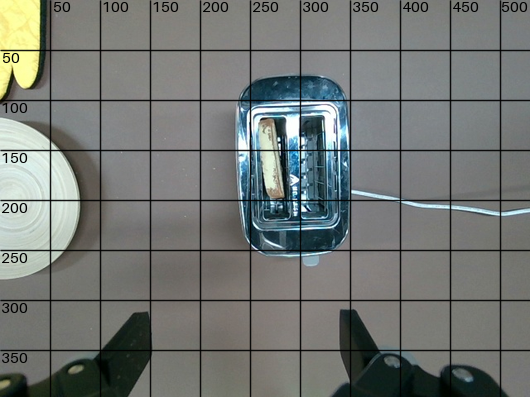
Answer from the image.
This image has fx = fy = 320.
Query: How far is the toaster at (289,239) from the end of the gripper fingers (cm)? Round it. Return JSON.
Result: {"estimate_cm": 29}
